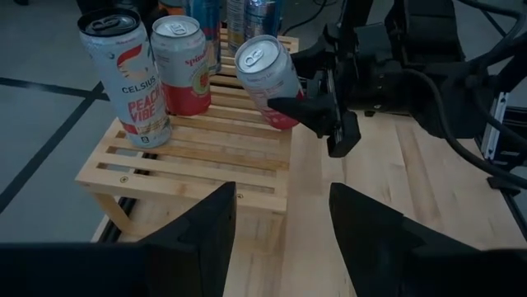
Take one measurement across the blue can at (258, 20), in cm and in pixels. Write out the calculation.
Real size ≈ 4.9 cm
Edge pixels: (245, 20), (279, 20)
Size in pixels = 279 - 245 = 34 px
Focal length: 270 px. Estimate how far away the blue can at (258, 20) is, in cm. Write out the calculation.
Distance = focal length · real size / size in pixels = 270 · 4.9 / 34 = 38.9 cm
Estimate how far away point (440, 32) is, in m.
0.313
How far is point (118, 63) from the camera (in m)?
0.246
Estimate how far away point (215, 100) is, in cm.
41.5
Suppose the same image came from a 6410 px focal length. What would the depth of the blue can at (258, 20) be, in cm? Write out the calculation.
Distance = focal length · real size / size in pixels = 6410 · 4.9 / 34 = 923.8 cm
